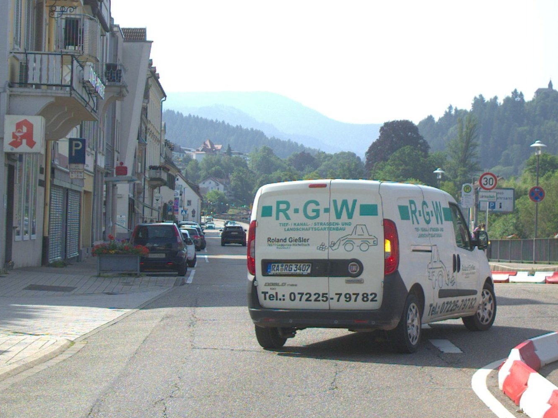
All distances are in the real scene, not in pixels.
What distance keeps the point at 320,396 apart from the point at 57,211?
2888cm

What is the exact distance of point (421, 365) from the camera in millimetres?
14216

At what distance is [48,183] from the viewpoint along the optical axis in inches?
1485

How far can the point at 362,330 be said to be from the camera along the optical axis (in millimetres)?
14787

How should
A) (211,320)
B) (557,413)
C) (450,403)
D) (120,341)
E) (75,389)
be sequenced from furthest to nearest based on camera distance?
(211,320) > (120,341) > (75,389) > (450,403) > (557,413)

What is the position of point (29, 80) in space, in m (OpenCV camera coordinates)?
(-5.72, -2.93, 32.75)

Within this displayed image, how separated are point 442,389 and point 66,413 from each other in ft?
11.2

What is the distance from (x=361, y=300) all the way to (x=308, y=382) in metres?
2.19

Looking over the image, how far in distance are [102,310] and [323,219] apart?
7891mm

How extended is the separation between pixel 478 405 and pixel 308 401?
52.6 inches

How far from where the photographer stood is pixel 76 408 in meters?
10.9

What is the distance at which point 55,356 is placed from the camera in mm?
14911

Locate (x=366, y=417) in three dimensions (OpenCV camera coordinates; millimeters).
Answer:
(643, 1526, 10581)

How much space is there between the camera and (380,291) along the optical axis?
14.7 metres

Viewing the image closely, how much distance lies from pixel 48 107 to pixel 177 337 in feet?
52.1

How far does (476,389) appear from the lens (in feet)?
40.5

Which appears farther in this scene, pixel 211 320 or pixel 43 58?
pixel 43 58

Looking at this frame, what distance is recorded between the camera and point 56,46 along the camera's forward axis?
117 feet

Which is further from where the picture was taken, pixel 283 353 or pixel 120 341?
pixel 120 341

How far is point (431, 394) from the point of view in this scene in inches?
471

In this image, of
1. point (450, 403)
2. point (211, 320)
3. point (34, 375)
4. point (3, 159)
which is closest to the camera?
point (450, 403)

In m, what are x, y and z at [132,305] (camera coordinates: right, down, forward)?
(-2.39, 1.57, 23.34)

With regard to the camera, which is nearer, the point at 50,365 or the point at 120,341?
the point at 50,365
